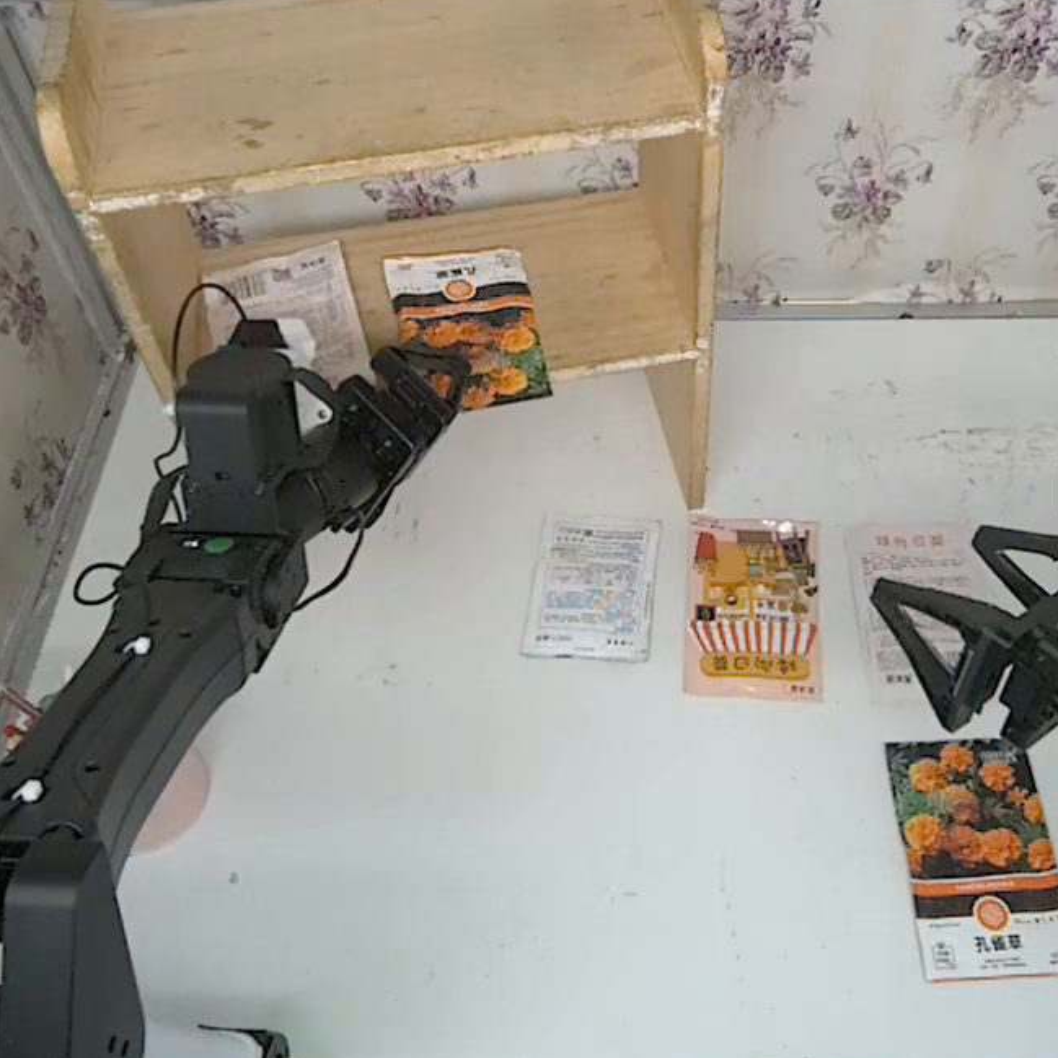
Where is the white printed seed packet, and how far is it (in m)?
(597, 576), 1.027 m
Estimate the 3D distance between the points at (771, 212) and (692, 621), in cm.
43.2
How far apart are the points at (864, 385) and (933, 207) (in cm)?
19.5
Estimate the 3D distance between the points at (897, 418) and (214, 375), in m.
0.69
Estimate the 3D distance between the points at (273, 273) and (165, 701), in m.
0.50
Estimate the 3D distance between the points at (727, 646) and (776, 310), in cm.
42.7
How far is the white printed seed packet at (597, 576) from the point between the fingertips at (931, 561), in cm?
43.3
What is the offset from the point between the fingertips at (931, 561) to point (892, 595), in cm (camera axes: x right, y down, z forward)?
-3.0, 1.2, -4.2
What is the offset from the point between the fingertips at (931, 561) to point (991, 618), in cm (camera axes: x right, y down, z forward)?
0.5, 1.5, -9.6
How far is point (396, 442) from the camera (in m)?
0.75
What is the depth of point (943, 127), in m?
1.12
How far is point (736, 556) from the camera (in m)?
1.04
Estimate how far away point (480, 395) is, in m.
0.87
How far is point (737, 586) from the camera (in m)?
1.02
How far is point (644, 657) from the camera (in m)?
0.97
